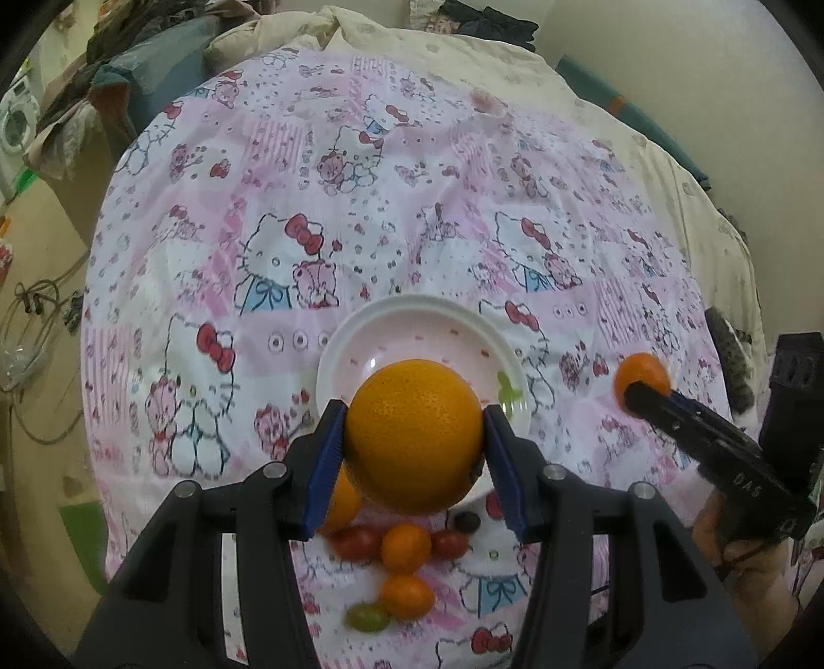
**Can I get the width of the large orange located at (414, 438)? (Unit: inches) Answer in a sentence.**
I'd estimate 1.9 in.

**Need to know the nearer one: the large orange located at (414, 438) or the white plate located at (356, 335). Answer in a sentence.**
The nearer one is the large orange.

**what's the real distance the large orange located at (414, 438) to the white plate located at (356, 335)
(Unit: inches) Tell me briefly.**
~7.7 in

